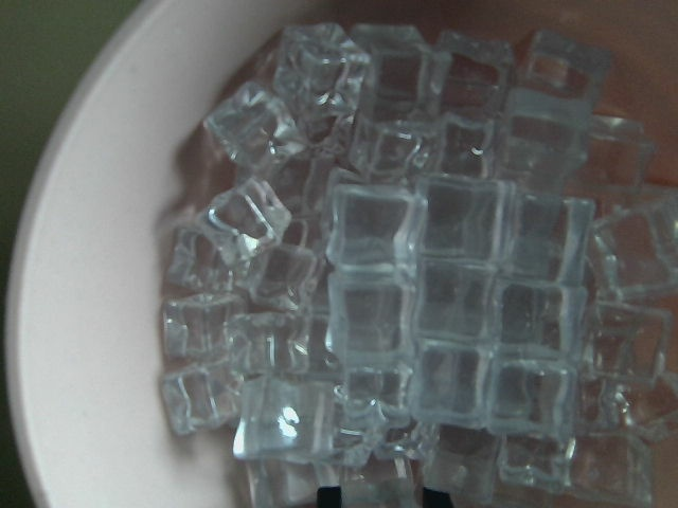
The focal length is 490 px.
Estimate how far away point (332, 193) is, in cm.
14.1
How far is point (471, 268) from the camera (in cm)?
14.1
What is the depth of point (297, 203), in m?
0.144
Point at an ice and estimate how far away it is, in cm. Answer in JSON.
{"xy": [194, 320], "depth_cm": 14.7}
